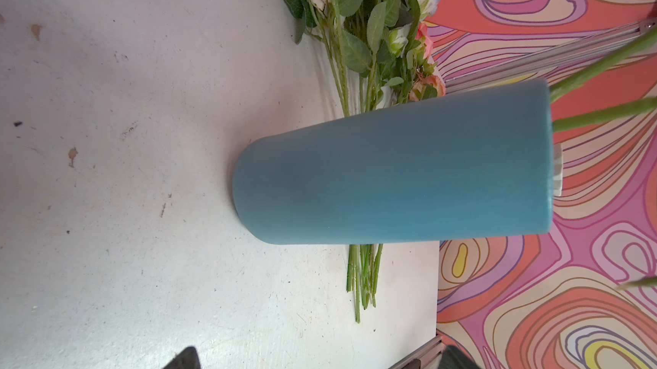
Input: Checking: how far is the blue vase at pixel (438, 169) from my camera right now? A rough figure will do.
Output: 13 centimetres.
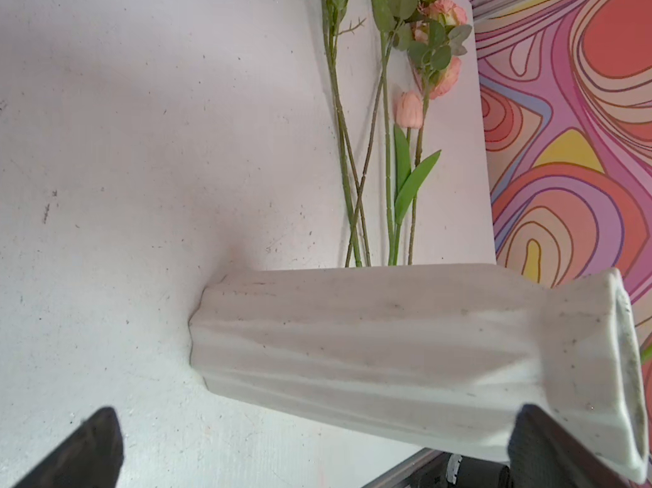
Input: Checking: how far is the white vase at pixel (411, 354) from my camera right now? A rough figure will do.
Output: 18 centimetres.
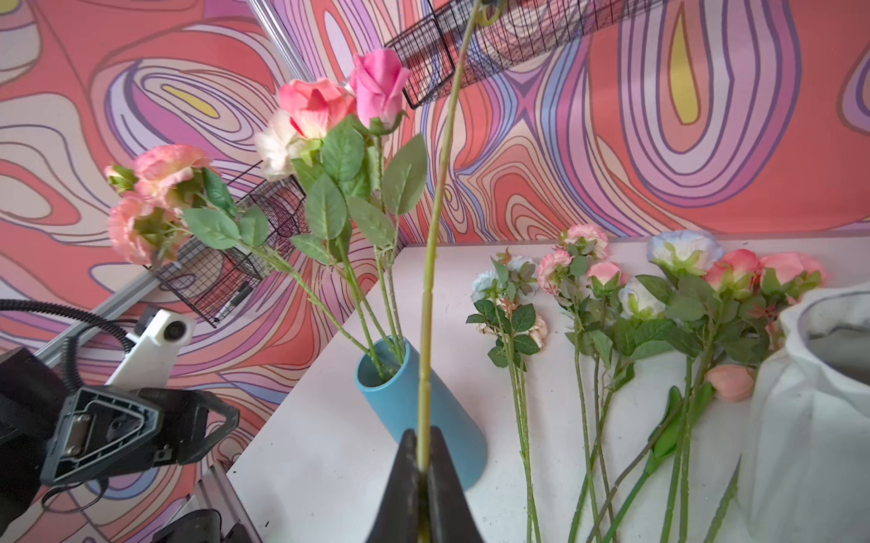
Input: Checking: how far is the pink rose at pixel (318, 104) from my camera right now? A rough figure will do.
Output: 28 centimetres.
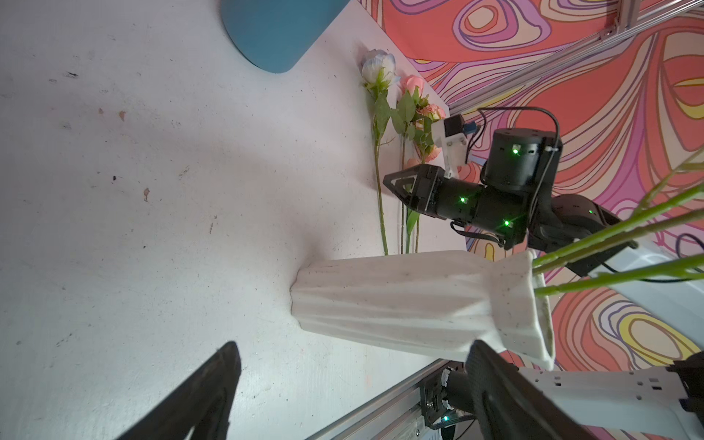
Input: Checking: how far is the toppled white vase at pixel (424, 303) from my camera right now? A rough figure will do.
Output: 18 centimetres.
